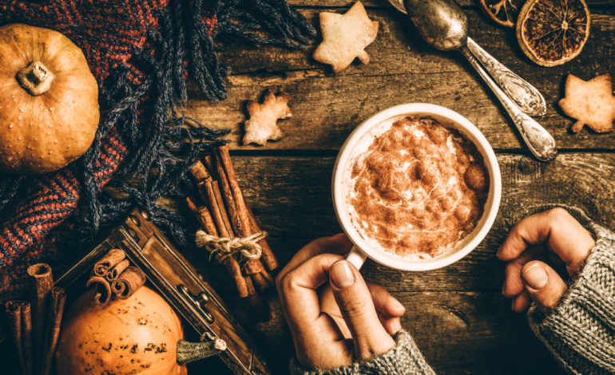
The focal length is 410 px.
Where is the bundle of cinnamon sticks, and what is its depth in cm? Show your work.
Position in the image: (231, 221)
Edge pixels: (205, 159), (259, 290)
Apparent size = sqrt((259 - 205)**2 + (290 - 159)**2) = 142 px
Actual size ~ 9.7 cm
Depth = focal length * actual size / apparent size = 410 * 9.7 / 142 = 28.0 cm
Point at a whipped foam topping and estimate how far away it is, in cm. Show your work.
Position in the image: (414, 187)
Edge pixels: (344, 173), (485, 200)
Apparent size = sqrt((485 - 344)**2 + (200 - 173)**2) = 144 px
Actual size ~ 8.7 cm
Depth = focal length * actual size / apparent size = 410 * 8.7 / 144 = 24.8 cm
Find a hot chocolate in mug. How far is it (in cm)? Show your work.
Position in the image: (363, 138)
Edge pixels: (347, 259), (472, 124)
Apparent size = sqrt((472 - 347)**2 + (259 - 124)**2) = 184 px
Actual size ~ 10.7 cm
Depth = focal length * actual size / apparent size = 410 * 10.7 / 184 = 23.8 cm
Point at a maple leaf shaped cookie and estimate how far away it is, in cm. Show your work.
Position in the image: (266, 118)
Edge pixels: (247, 144), (283, 92)
Apparent size = sqrt((283 - 247)**2 + (144 - 92)**2) = 63 px
Actual size ~ 4.4 cm
Depth = focal length * actual size / apparent size = 410 * 4.4 / 63 = 28.6 cm
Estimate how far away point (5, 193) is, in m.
0.275
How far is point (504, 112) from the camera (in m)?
0.290
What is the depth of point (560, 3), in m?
0.280
